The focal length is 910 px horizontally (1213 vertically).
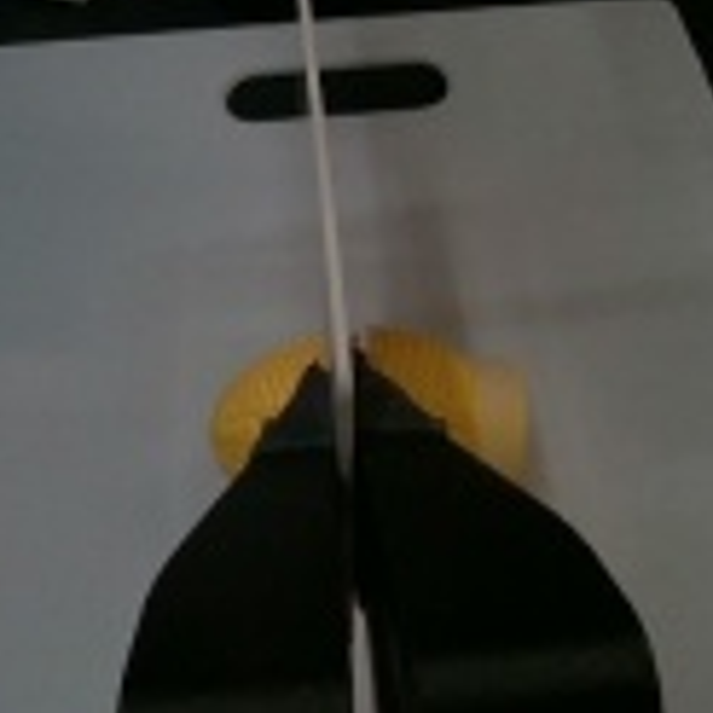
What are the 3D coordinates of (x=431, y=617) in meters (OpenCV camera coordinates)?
(0.007, 0.019, 0.088)

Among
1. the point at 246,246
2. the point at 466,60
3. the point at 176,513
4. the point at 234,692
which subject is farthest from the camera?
the point at 466,60

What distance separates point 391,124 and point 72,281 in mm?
135

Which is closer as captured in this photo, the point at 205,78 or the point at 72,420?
the point at 72,420

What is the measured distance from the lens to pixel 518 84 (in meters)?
0.38

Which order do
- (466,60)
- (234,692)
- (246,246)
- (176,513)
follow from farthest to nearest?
(466,60) → (246,246) → (176,513) → (234,692)

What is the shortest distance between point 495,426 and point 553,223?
10.3 centimetres

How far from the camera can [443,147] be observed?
0.36 metres

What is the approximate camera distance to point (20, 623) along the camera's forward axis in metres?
0.26

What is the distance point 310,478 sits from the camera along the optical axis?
11.1 cm

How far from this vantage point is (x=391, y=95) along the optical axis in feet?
1.23

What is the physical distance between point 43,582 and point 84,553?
0.043 ft

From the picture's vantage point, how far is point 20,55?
1.234 ft

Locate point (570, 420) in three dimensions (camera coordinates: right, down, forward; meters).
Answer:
(0.069, 0.015, 0.299)

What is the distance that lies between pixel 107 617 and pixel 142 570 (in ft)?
0.05

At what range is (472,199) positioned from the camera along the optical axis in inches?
13.61

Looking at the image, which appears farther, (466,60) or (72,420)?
(466,60)

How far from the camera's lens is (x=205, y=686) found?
79 millimetres

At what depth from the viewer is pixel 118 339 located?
0.31m

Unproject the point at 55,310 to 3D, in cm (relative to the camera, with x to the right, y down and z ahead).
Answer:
(-10.6, -1.2, 31.1)

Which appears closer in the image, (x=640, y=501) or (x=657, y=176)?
(x=640, y=501)

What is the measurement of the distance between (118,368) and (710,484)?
19.3 cm

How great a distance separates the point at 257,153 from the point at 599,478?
16.0 centimetres
